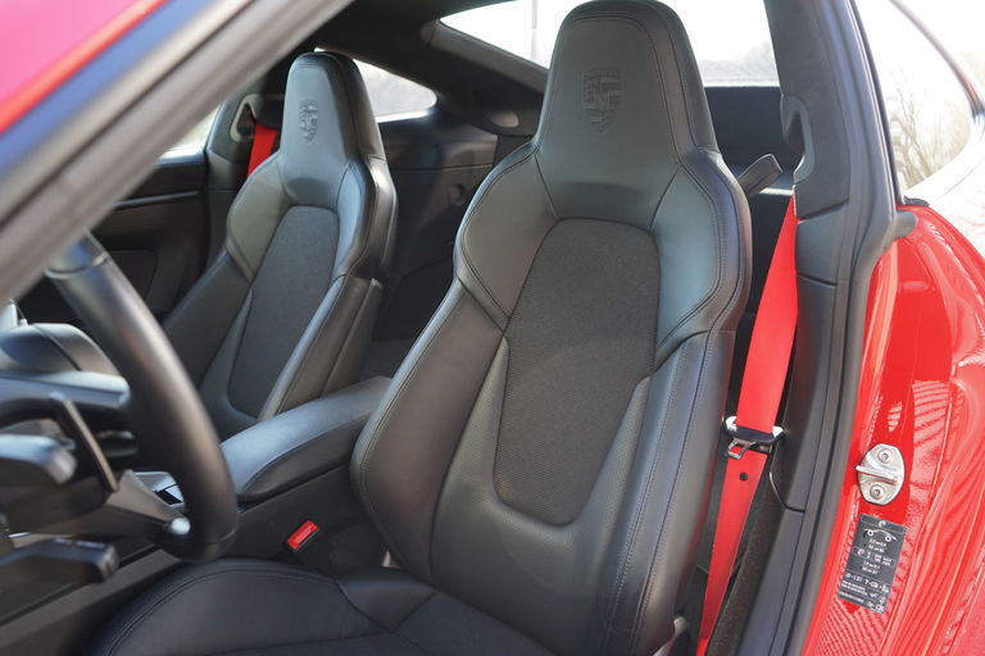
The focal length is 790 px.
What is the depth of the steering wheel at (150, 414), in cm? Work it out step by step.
Opposite edges: (78, 238), (218, 554)
True size ≈ 27.1 cm
Apparent size = √((218 - 78)² + (554 - 238)²) = 346 px
Depth = focal length · true size / apparent size = 790 · 27.1 / 346 = 61.9 cm
